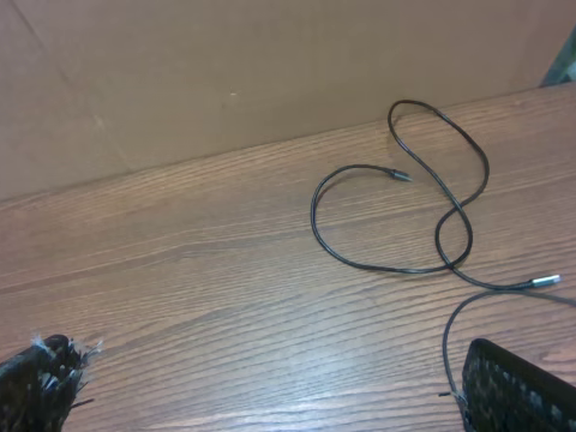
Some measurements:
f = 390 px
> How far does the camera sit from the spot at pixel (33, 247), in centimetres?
57.5 centimetres
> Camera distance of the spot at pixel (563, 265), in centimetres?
47.6 centimetres
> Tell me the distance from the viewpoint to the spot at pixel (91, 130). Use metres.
0.542 metres
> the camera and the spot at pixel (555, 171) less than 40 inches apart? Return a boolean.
true
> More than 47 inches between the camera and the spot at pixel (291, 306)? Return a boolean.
false
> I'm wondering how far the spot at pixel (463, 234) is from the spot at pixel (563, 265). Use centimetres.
11.6 centimetres
